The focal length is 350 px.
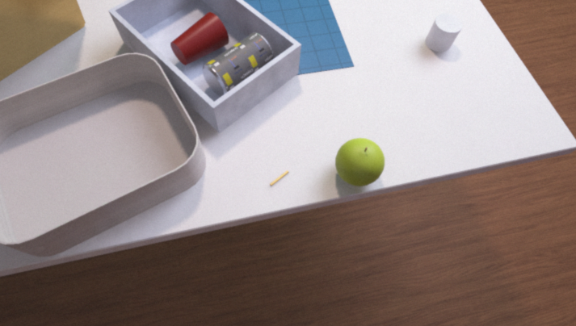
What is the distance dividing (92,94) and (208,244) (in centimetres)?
64.0

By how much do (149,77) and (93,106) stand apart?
0.374ft

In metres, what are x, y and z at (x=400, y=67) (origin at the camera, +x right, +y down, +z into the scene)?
(0.224, -0.191, 0.720)

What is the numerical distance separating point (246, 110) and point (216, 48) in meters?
0.146

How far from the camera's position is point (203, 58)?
702 millimetres

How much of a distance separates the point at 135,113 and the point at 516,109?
71.2 centimetres

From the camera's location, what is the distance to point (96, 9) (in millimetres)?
759

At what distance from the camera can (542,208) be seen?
1249 millimetres

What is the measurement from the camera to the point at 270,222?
1.179 meters

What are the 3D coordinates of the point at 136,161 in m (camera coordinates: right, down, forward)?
(-0.256, -0.002, 0.594)

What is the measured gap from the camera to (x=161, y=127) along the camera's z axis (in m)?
0.627

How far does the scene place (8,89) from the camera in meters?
0.654

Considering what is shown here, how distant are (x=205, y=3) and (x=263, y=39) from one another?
22.3 centimetres

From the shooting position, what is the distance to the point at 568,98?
4.865 ft

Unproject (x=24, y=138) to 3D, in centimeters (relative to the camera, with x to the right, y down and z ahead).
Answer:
(-45.6, -4.2, 60.4)

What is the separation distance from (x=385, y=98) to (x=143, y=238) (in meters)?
0.494

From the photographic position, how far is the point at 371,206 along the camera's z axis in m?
1.223

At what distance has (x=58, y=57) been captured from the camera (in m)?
0.693
